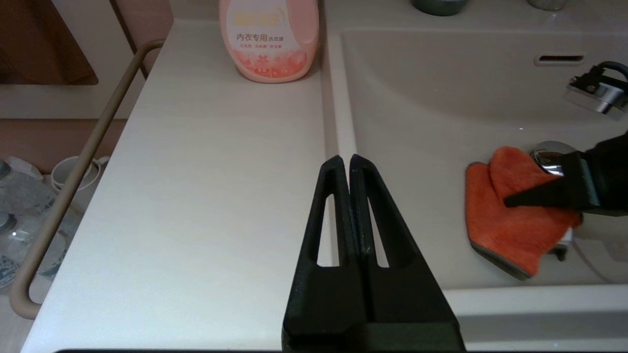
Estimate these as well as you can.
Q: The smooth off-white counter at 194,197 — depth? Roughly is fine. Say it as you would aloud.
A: thirteen inches
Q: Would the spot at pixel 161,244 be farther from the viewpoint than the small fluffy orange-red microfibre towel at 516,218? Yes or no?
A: no
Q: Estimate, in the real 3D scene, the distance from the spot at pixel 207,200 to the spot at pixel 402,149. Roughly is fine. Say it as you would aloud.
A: ten inches
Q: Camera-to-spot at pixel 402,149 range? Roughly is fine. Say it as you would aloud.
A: seventeen inches
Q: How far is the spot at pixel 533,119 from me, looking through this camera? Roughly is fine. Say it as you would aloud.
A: nineteen inches
